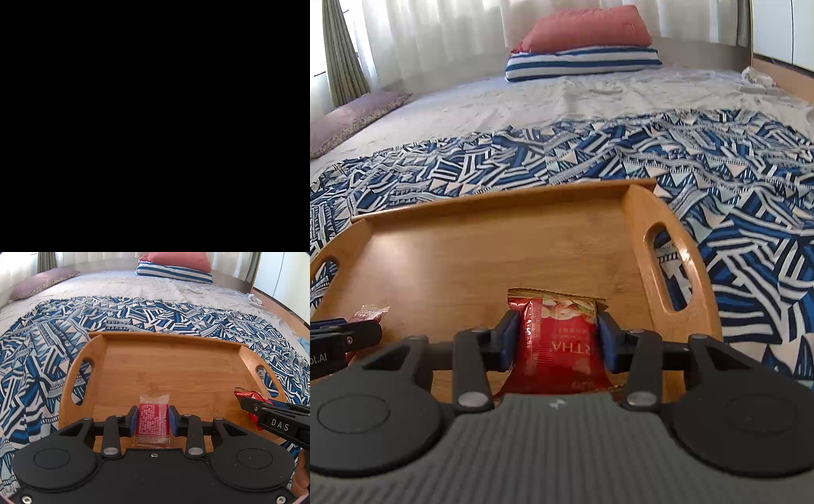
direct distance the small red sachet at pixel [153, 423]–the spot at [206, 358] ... 190mm
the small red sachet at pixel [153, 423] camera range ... 138mm
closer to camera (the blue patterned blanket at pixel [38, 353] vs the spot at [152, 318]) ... the blue patterned blanket at pixel [38, 353]
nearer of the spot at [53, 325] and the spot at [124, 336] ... the spot at [124, 336]
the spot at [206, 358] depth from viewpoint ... 275mm
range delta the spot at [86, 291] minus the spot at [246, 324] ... 112mm
